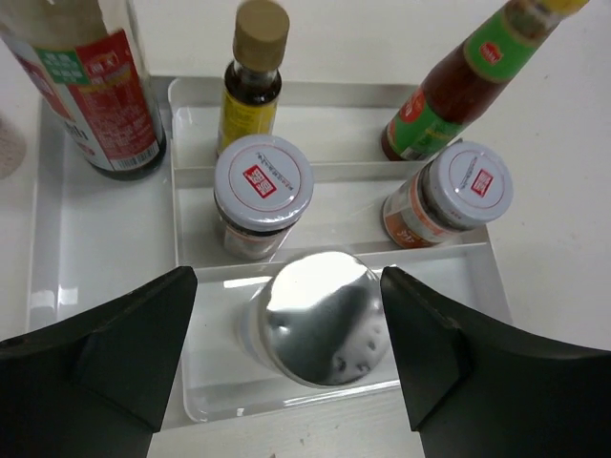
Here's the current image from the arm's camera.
Question: would 0.11 meters of forward travel leave the gripper short of the red sauce bottle at (458, 81)
(A) No (B) Yes
Answer: (B)

Question: Please say if the red sauce bottle at (458, 81) is on the left or right of the tool.
(A) left (B) right
Answer: (B)

Question: How far laterally do the gripper fingers have to travel to be aligned with the small yellow bottle at (250, 86)?
(A) 0.024 meters to the left (B) 0.024 meters to the right
Answer: (A)

Question: Do you need to move left to be aligned with the white divided tray at (86, 248)?
(A) Yes (B) No
Answer: (A)

